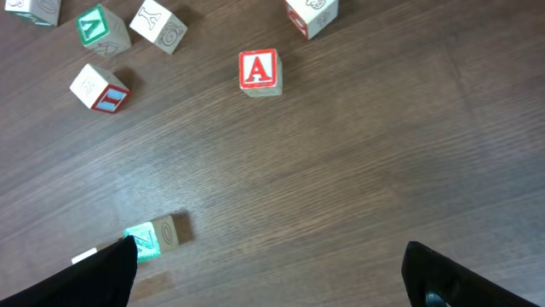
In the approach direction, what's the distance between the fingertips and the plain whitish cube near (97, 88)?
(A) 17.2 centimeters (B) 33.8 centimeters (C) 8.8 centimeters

A

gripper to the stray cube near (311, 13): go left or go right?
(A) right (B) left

A

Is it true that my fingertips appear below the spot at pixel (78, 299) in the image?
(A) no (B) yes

A

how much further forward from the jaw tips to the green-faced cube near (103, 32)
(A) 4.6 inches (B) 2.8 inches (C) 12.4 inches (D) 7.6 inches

D

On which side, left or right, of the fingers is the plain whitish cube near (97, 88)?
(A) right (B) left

B

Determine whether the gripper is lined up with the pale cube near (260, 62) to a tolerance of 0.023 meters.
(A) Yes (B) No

B

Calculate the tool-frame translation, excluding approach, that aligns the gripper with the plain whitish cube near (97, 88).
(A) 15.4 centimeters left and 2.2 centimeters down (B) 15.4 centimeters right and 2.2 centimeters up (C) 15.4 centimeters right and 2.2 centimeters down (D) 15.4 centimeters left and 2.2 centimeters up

D

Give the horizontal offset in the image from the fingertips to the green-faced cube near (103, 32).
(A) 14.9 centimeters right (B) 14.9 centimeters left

B

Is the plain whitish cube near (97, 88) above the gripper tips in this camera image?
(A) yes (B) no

A

